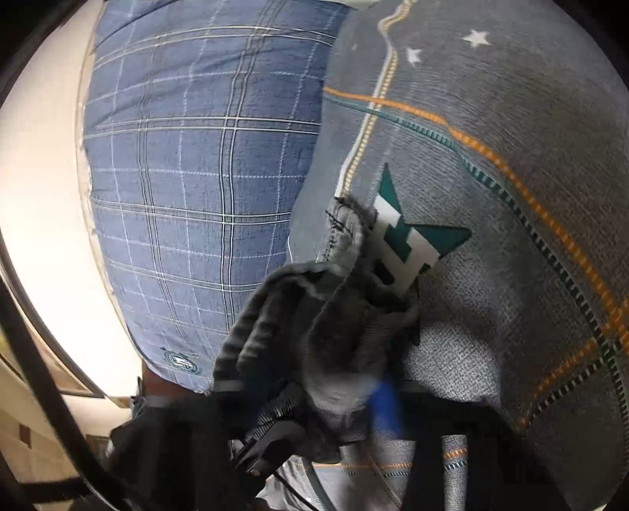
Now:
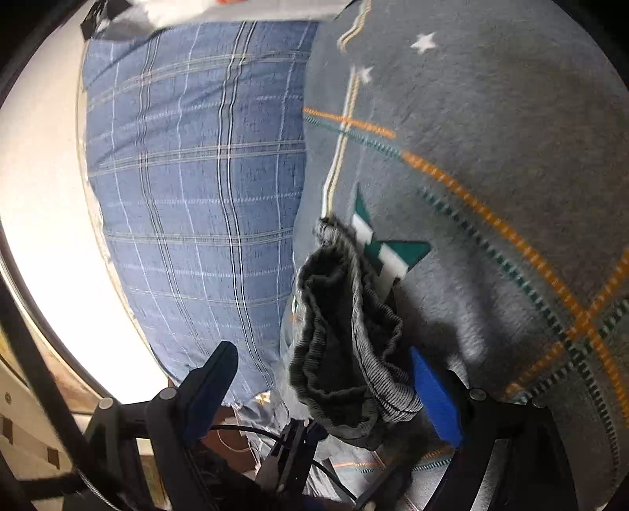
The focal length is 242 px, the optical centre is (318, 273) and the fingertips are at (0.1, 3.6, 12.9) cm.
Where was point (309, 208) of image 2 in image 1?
[316, 190]
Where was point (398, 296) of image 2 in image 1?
[425, 284]
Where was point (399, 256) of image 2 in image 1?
[431, 242]
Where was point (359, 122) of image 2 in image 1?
[394, 103]
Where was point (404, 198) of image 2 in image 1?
[444, 181]
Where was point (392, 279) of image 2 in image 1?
[419, 266]
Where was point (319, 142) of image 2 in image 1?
[339, 122]
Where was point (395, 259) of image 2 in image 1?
[426, 245]
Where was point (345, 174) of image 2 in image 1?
[371, 154]
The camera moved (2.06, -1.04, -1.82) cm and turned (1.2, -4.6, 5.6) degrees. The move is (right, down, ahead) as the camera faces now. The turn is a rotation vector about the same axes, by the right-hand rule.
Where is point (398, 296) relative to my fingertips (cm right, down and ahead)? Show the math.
Same point in image 1: (425, 284)
Lens distortion: small
Corrected for the turn = (425, 284) rotated by (-1.2, 4.6, -5.6) degrees = (450, 278)
Shift in x = 450 - 398 = 52 px
Pixels from centre = 450 - 318 = 132 px
Depth = (focal length * move right - pixels from centre * move ahead) / shift = (242 * 2.06 - 132 * (-1.82)) / 52 = (498.52 - (-240.24)) / 52 = 738.76 / 52 = 14.2 cm
Right of the camera ~ 4.9 cm
Down from the camera ~ 1.4 cm
From the fingertips = (right, down, depth) - fingertips = (4.9, 1.4, 14.2) - (0.1, 3.6, 12.9) = (4.8, -2.2, 1.3) cm
Between the fingers? no
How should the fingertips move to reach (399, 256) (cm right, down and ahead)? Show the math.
Same point in image 1: (431, 242)
Lens distortion: too large to triangulate
Depth by eye ~ 13.0 cm
Right of the camera = (x - centre x) * depth / focal length = (399 - 318) * 13.0 / 242 = 4.4 cm
Down from the camera = (y - centre y) * depth / focal length = (256 - 273) * 13.0 / 242 = -0.9 cm
From the fingertips = (right, down, depth) - fingertips = (4.4, -0.9, 13.0) - (0.1, 3.6, 12.9) = (4.3, -4.5, 0.1) cm
Between the fingers? no
